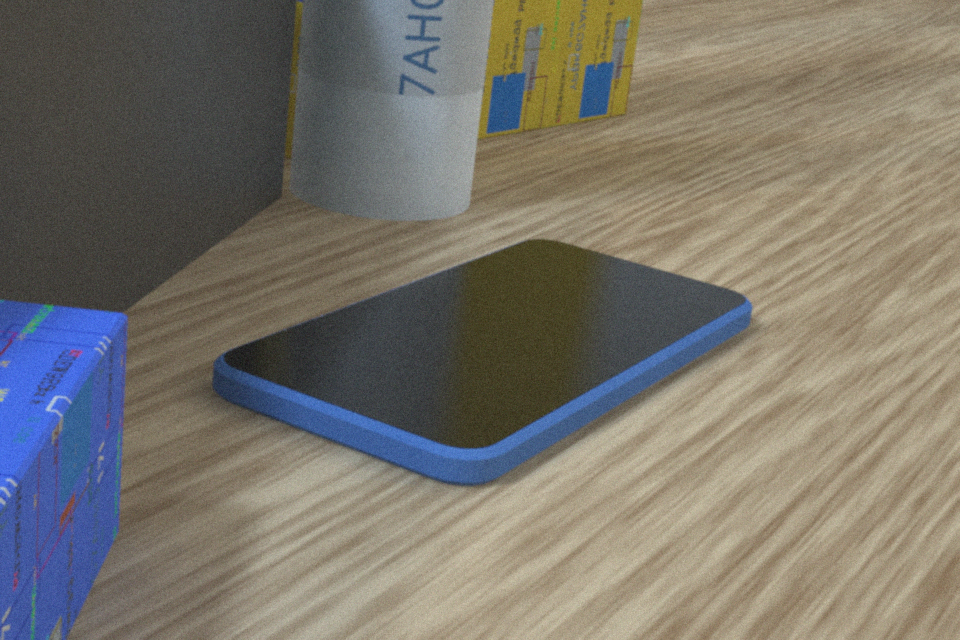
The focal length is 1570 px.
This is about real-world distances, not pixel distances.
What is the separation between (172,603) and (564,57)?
419 millimetres

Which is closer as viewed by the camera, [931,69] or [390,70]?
[390,70]

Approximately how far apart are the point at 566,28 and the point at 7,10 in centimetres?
36.1

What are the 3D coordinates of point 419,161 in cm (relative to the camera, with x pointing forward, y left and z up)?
(48.9, 1.9, 4.9)

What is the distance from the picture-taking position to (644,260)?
484mm

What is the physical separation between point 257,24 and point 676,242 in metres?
0.152

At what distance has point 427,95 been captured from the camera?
48.2cm

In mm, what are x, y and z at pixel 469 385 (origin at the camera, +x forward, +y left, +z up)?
(347, 2, -14)

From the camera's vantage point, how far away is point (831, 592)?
0.293 m

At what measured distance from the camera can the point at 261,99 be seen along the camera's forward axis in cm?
46.6

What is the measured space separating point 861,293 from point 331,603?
259 mm

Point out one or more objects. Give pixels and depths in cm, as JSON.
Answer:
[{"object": "phone", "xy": [482, 357], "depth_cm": 36.5}]

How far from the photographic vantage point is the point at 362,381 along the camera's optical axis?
34.2cm

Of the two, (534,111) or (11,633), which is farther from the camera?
(534,111)

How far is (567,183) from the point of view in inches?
22.21

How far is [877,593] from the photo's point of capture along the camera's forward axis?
0.966 ft

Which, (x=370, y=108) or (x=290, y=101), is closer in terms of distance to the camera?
(x=370, y=108)

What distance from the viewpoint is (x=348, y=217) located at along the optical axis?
491 mm
